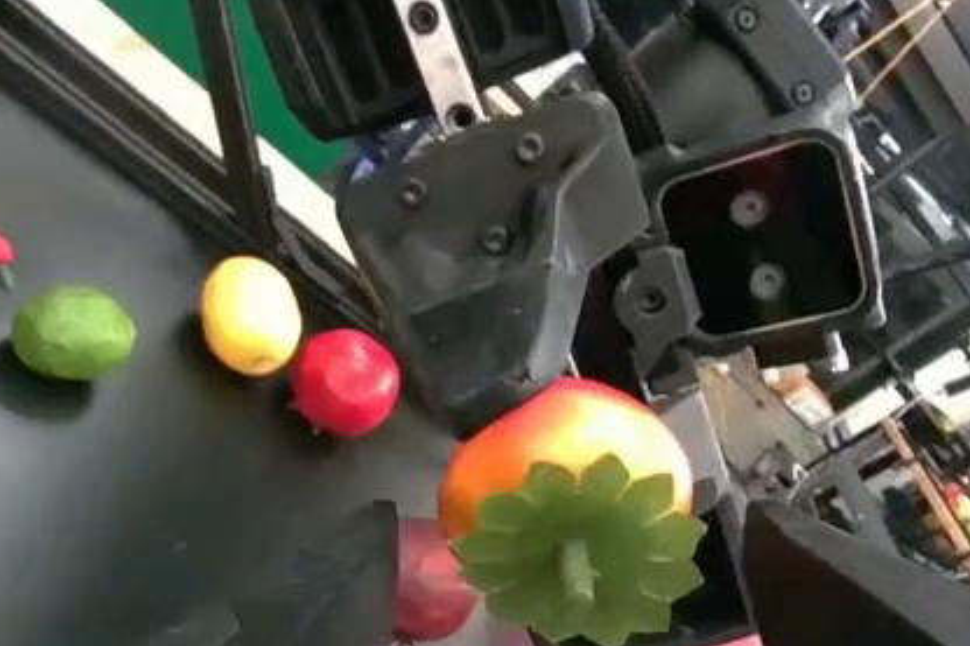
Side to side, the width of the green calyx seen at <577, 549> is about 2.5cm.
